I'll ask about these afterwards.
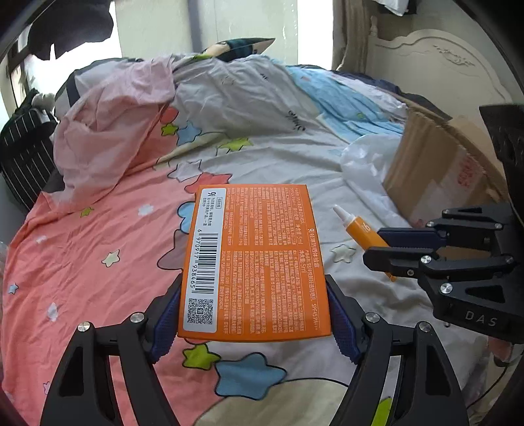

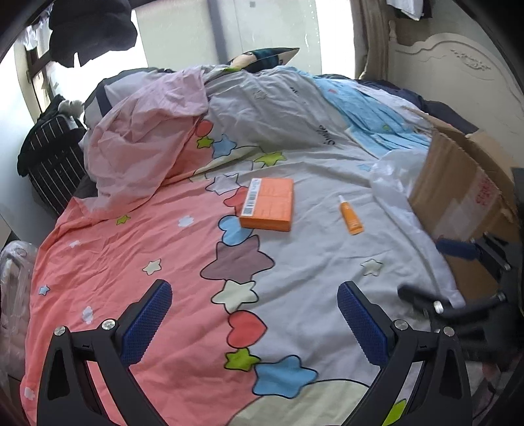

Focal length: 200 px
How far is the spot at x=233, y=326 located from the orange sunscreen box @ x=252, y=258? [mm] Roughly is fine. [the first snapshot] about 36 mm
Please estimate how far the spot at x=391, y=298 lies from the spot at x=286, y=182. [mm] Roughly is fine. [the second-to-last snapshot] about 232 mm
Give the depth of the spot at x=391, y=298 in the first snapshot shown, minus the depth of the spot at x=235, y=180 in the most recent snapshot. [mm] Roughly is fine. -205 mm
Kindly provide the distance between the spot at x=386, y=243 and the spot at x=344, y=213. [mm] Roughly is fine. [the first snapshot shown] about 41 mm
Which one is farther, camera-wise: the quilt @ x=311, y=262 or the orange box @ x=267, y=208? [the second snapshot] the orange box
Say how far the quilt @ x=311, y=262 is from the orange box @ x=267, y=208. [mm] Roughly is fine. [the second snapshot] about 103 mm
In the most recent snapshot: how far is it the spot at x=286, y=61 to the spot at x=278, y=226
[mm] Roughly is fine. about 870 mm
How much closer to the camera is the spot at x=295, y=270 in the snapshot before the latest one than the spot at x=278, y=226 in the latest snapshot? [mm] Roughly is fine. 192 mm
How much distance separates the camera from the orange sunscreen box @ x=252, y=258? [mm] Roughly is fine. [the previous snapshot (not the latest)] about 104 mm
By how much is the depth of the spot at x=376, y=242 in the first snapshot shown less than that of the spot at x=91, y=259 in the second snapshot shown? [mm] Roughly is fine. 172 mm
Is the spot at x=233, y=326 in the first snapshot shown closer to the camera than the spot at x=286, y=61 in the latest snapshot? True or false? true
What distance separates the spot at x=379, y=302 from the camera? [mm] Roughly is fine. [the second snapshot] about 198 mm
